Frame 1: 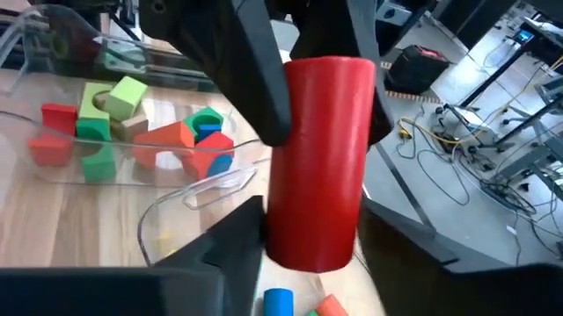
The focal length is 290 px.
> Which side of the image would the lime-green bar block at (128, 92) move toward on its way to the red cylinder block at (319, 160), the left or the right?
right
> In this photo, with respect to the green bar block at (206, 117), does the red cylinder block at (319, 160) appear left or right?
right
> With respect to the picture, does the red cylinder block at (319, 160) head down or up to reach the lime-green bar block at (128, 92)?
up
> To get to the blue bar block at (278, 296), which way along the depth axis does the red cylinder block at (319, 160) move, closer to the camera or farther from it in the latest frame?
farther
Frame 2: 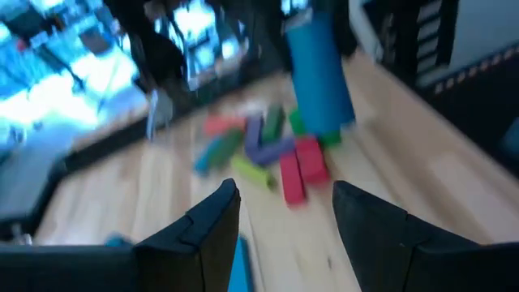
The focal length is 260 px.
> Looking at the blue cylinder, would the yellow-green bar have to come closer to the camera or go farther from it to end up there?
closer
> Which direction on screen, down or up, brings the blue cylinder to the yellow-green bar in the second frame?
down
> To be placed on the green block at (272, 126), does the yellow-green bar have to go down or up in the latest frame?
up
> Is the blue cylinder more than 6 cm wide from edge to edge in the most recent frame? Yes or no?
no
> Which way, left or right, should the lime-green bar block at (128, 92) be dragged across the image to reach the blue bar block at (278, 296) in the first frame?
right
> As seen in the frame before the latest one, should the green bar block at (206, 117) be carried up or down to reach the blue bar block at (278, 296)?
down
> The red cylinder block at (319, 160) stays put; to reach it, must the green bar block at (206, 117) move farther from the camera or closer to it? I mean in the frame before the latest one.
closer
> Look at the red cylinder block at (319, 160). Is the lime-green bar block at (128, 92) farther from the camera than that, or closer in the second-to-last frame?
farther
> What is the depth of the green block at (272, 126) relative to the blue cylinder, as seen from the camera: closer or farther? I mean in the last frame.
farther
